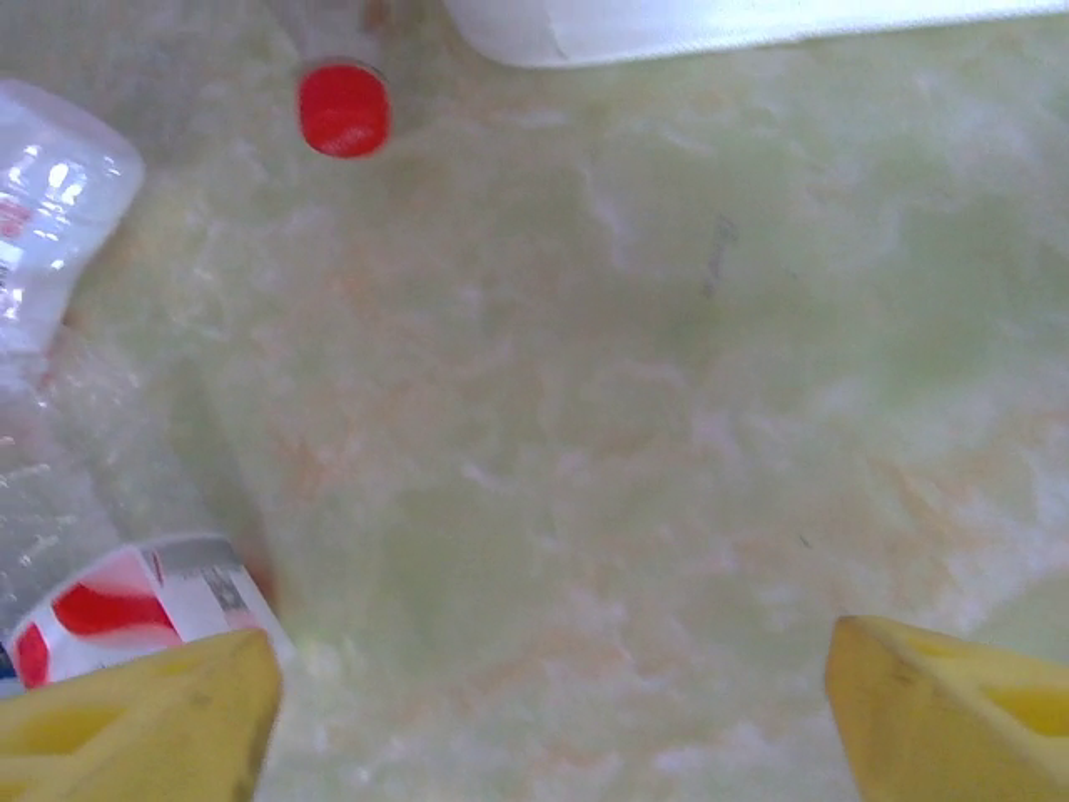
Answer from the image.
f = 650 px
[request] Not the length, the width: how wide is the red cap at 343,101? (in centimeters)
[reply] 2.9 centimeters.
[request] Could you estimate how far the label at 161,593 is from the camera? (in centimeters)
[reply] 19.3 centimeters.
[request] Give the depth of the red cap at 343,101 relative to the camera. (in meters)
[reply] 0.210 meters.
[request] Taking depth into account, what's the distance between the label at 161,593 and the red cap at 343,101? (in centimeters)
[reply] 16.4 centimeters.
